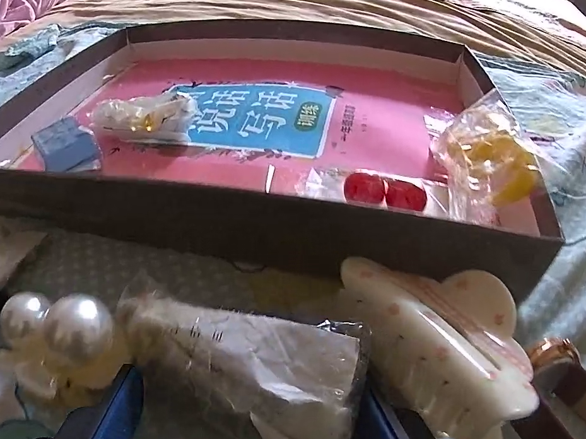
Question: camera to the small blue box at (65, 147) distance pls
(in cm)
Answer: I'd say 17.7 centimetres.

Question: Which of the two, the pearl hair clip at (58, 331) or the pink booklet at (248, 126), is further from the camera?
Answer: The pink booklet, I'd say.

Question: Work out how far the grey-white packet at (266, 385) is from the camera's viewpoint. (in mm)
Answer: About 93 millimetres from the camera.

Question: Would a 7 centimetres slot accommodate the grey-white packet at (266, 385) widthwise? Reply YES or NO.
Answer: YES

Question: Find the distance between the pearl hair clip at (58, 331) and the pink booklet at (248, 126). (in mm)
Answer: ~161 millimetres

